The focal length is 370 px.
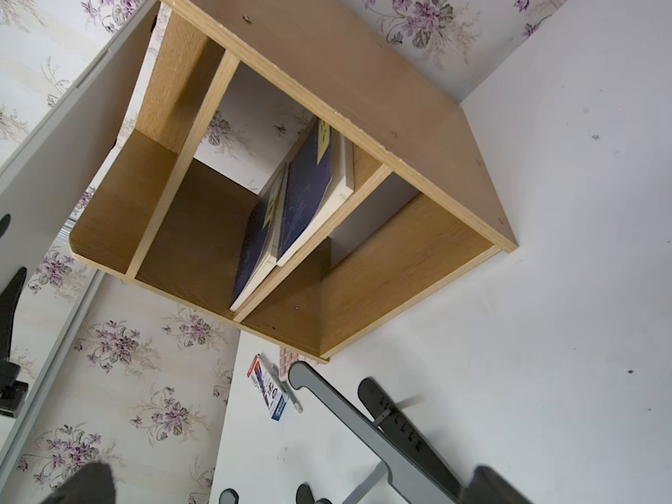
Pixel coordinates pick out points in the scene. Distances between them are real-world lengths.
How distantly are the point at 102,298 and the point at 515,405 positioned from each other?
2.856 feet

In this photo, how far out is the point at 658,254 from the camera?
311 millimetres

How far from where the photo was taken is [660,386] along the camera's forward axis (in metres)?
0.274

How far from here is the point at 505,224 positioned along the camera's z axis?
1.359ft

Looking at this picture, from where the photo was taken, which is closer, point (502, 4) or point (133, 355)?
point (502, 4)

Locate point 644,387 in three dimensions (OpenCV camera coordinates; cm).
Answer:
(20.5, 8.7, 28.0)

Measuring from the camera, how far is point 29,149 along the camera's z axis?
21.0cm

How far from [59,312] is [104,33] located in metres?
0.567

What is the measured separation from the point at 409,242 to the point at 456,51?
27.1cm

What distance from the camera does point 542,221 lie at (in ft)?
1.297

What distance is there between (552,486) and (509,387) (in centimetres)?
7.5

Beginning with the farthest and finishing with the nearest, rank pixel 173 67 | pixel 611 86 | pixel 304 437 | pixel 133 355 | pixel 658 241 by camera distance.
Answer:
1. pixel 133 355
2. pixel 304 437
3. pixel 173 67
4. pixel 611 86
5. pixel 658 241

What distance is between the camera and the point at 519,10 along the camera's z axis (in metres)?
0.540

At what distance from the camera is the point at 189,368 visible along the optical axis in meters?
0.884

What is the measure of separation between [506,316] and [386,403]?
0.526 ft

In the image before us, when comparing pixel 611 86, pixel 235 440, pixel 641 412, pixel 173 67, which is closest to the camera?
pixel 641 412

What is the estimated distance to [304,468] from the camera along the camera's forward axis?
0.515 meters

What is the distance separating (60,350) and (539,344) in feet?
2.780

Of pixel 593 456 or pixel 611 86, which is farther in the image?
pixel 611 86

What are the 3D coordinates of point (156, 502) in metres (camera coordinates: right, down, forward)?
(-0.380, 0.496, 0.700)

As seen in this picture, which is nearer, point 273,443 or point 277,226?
point 277,226

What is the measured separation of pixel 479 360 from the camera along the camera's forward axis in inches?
15.05

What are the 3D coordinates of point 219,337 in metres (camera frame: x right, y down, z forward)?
(-0.329, 0.225, 0.982)
